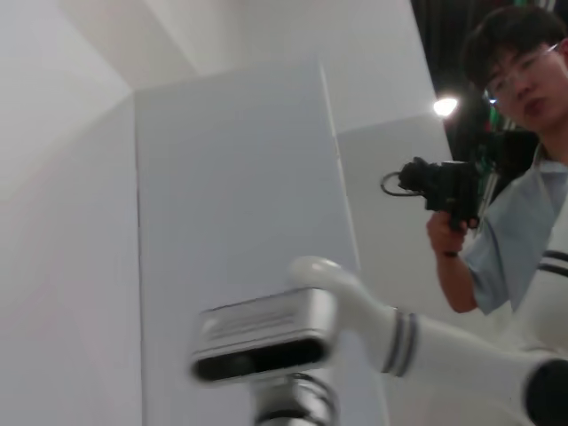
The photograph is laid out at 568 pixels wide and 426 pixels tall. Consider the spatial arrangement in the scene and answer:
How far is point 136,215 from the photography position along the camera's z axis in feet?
3.287

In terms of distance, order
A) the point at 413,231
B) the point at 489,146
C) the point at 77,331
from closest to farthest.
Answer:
the point at 77,331
the point at 489,146
the point at 413,231

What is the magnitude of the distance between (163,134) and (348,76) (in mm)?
1328

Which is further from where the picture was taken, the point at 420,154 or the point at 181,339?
the point at 420,154

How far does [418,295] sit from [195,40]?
1125mm

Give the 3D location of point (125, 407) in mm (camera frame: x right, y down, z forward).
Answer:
(-234, 294, 836)

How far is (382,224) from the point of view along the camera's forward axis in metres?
2.015

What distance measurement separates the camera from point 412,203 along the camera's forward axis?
2.012 metres

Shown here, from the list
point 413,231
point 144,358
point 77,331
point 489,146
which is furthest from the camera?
point 413,231

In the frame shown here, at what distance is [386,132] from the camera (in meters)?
2.126

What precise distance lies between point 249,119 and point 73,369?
551mm

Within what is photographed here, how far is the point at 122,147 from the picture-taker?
3.316ft

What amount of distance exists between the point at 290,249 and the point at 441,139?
132.0cm

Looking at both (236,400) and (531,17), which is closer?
(236,400)

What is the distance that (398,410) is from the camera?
1797mm

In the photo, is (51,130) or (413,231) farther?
(413,231)

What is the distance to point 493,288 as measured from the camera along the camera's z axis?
1158 millimetres

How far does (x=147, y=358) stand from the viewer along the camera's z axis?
91.4cm

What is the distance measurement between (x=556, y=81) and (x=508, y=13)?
16.4 cm

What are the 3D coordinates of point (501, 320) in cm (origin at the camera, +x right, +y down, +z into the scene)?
(74.6, 35.0, 181.9)

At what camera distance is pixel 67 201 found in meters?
0.794

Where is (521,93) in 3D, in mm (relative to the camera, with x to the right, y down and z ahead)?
(488, -246, 1095)

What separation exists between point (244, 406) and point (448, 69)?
172.93 inches
